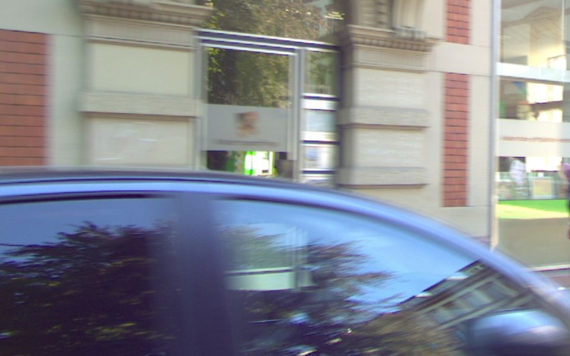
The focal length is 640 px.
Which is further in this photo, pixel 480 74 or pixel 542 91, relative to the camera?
pixel 542 91

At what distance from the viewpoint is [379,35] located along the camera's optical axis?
6043mm

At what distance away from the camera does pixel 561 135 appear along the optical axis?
754 cm

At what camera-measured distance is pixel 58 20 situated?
17.6 ft

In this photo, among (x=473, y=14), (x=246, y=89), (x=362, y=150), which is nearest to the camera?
(x=362, y=150)

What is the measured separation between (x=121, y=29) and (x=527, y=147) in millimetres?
4494

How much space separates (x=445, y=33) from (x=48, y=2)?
3.62 metres

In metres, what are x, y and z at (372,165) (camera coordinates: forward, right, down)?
(6.21, 0.85, -0.12)

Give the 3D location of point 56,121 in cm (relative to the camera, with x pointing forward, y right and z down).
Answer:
(540, -170, -42)

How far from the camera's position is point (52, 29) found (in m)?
5.36

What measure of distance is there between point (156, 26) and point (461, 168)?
326cm

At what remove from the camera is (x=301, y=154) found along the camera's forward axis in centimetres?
627

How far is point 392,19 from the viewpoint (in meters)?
6.13

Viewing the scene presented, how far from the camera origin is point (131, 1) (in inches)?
209

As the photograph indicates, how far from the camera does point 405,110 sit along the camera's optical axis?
20.5ft

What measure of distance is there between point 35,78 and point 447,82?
3733 millimetres

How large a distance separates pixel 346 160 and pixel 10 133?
9.13 ft

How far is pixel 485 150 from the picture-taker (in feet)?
22.2

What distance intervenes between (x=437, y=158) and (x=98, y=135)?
318 centimetres

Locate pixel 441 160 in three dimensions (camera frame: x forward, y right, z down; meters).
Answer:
(6.53, 1.62, -0.17)

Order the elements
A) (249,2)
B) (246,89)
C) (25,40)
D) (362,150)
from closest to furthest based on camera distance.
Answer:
1. (25,40)
2. (362,150)
3. (249,2)
4. (246,89)

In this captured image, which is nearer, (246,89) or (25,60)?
(25,60)
